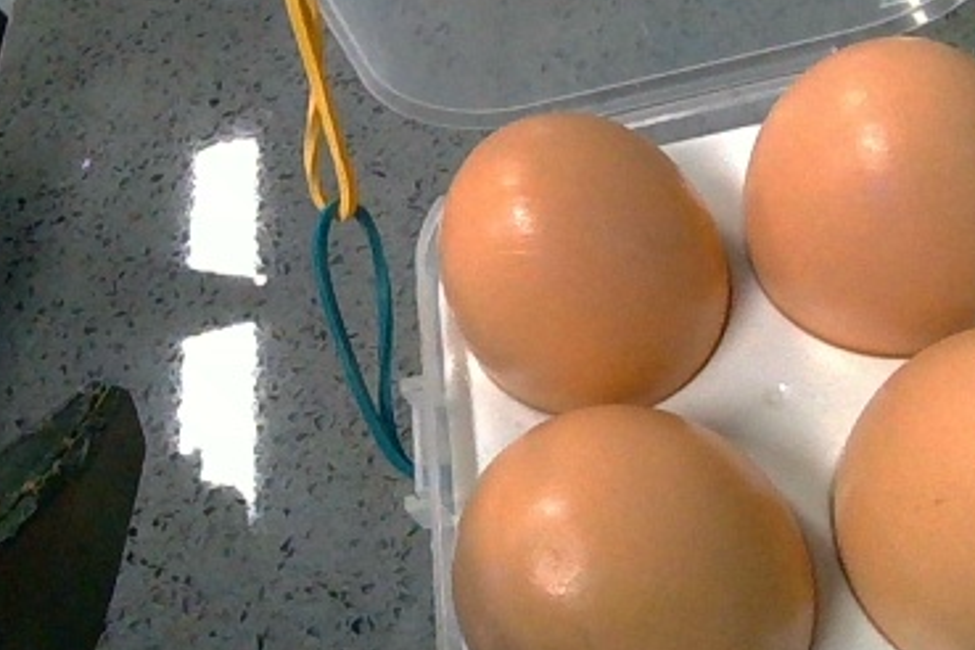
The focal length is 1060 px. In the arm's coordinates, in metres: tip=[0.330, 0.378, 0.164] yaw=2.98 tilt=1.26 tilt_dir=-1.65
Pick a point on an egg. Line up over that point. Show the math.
Egg: pixel (632, 564)
Spot straight below the gripper: (588, 517)
Gap right in the picture ~ 0.004 m
Gap up in the picture ~ -0.005 m
Picture right, in the arm's axes = (cos(yaw), sin(yaw)) = (cos(2.98), sin(2.98)) = (-0.987, 0.161)
Picture up, in the arm's axes = (-sin(yaw), cos(yaw)) = (-0.161, -0.987)
Move = gap right * picture right + gap up * picture up = 0.004 * (-0.987, 0.161) + (-0.005) * (-0.161, -0.987) = (-0.003, 0.006) m
New position = tip + move = (0.330, 0.378) + (-0.003, 0.006) = (0.327, 0.384) m
Distance to move = sqrt((-0.003)**2 + 0.006**2) = 0.007 m
Lined up to begin with (within 0.02 m)? 0.007 < 0.02, so yes
